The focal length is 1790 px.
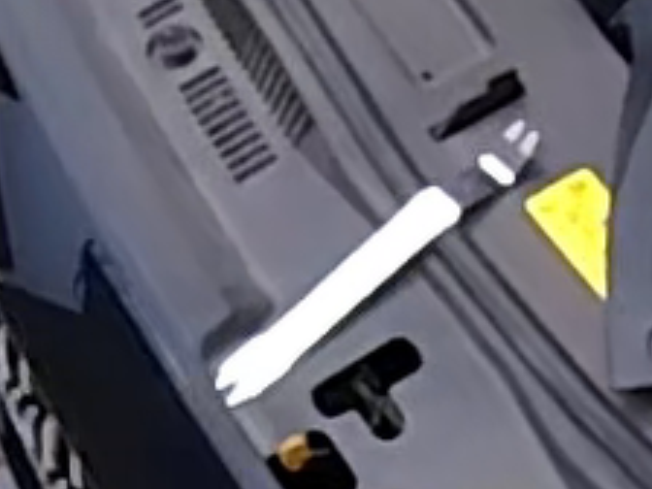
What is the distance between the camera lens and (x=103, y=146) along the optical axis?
1.093 meters

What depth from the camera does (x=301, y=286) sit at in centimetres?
103.2

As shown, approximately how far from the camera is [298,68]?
1090mm

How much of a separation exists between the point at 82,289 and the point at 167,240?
0.189 feet

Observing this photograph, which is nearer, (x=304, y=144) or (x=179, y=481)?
(x=179, y=481)

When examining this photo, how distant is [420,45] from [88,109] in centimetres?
20.9

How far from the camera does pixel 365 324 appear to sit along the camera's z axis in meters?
1.011

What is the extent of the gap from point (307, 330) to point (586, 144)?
196 millimetres

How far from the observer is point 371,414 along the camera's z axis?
0.991 metres

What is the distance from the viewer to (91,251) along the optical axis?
41.34 inches

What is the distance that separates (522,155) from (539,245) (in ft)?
0.207

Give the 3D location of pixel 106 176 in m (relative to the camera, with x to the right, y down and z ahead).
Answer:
(-0.133, -0.041, 1.079)

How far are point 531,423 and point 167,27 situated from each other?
1.213 ft

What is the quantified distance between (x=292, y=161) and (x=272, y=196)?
0.086ft

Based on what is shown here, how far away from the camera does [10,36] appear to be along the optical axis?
1128 mm

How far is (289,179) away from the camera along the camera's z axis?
3.550 ft

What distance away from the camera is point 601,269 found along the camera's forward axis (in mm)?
998

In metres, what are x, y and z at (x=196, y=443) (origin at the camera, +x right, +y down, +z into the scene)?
(-0.071, 0.109, 0.981)

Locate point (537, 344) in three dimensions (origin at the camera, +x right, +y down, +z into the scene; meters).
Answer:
(0.114, 0.054, 0.985)
